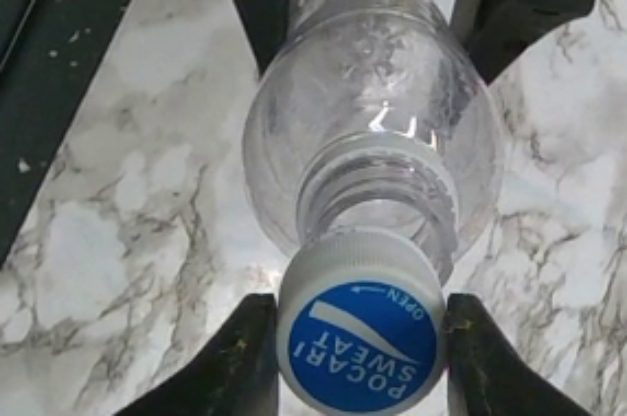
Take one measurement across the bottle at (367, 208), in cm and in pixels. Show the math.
Physical span: about 5.4 cm
Edge pixels: (253, 201), (487, 217)
Apparent span = sqrt((487 - 253)^2 + (217 - 201)^2) = 235 px
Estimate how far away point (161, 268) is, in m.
0.40
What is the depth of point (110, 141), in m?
0.39
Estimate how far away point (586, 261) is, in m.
0.45
